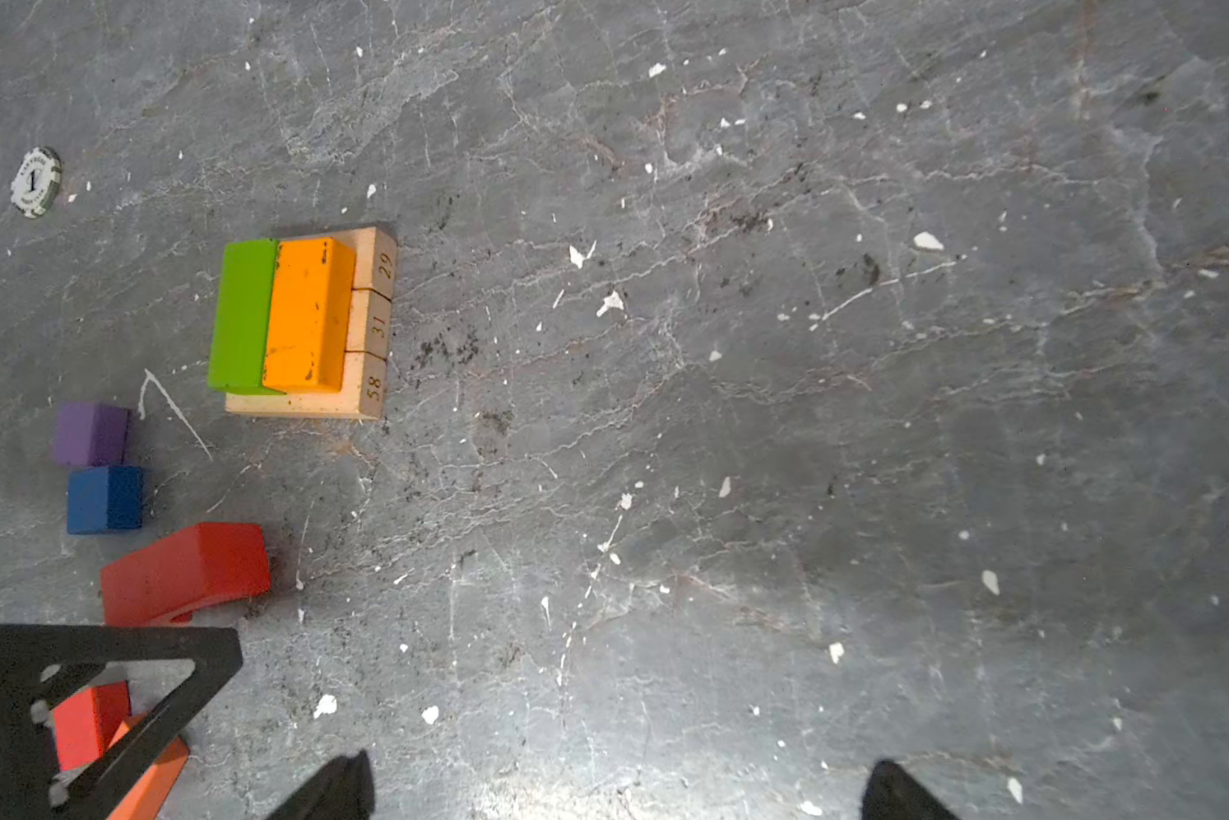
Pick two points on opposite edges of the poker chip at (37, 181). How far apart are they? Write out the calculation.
Actual size ≈ 4.0 cm
Opposite edges: (22, 213), (53, 150)
Size in pixels = √((53 − 22)² + (213 − 150)²) = 70 px
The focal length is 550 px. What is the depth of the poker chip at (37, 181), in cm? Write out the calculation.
Depth = focal length × actual size / size in pixels = 550 × 4.0 / 70 = 31.4 cm
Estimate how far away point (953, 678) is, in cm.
17.1
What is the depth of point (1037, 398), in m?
0.172
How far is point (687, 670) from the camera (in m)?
0.195
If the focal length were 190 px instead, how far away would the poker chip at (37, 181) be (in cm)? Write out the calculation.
Depth = focal length × actual size / size in pixels = 190 × 4.0 / 70 = 10.9 cm
